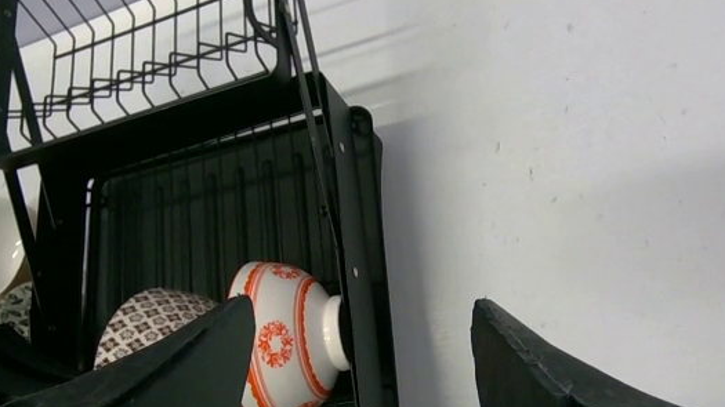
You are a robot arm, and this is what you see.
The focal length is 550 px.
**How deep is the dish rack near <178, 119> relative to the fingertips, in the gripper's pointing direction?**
About 0.258 m

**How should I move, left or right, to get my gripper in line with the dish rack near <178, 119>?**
Left

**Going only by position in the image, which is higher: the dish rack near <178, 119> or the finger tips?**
The dish rack near <178, 119>

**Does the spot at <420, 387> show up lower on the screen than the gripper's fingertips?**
Yes

